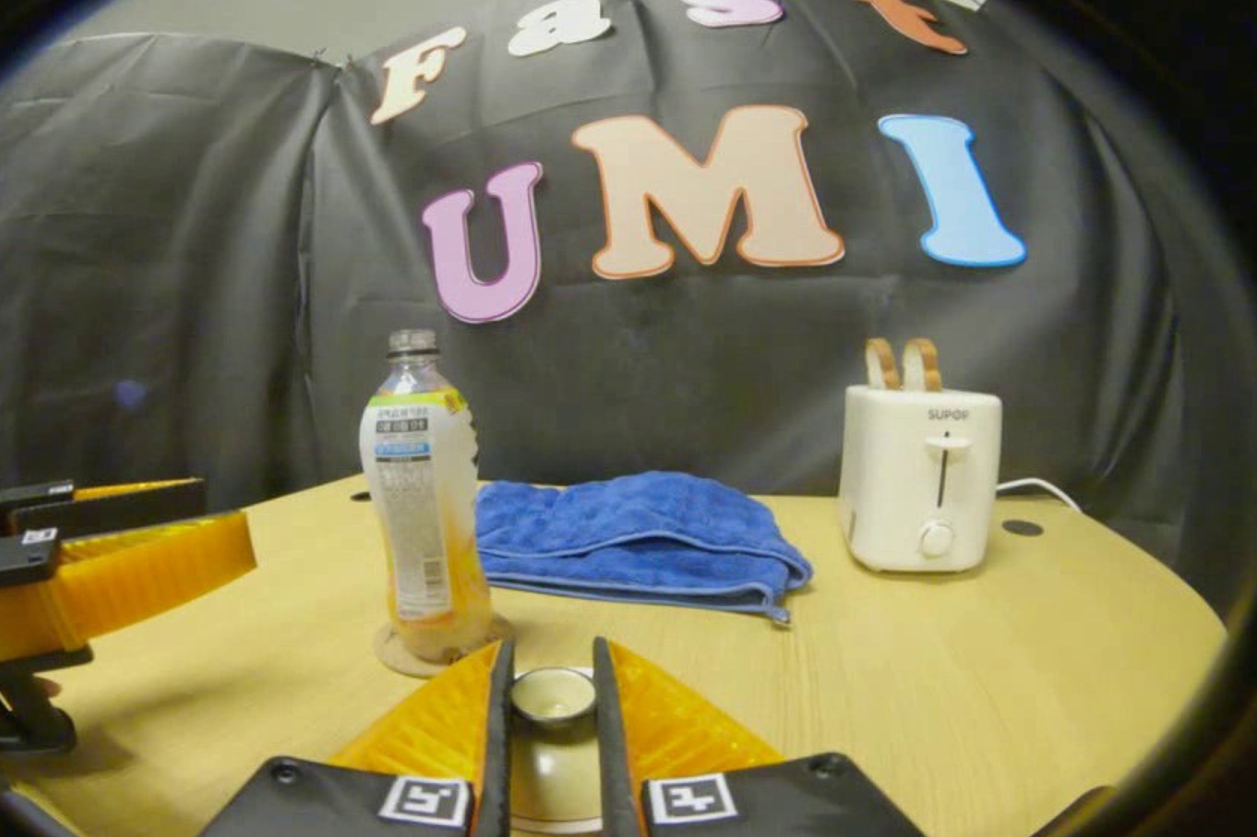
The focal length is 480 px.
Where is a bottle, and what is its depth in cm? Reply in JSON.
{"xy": [419, 429], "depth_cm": 22.5}
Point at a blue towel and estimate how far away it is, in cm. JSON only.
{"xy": [653, 537], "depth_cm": 37.4}
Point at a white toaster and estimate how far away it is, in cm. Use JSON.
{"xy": [920, 429], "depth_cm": 29.2}
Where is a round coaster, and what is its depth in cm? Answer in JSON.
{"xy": [393, 654], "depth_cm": 26.2}
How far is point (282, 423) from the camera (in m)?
0.956
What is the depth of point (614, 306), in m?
0.699
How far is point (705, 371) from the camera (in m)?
0.658
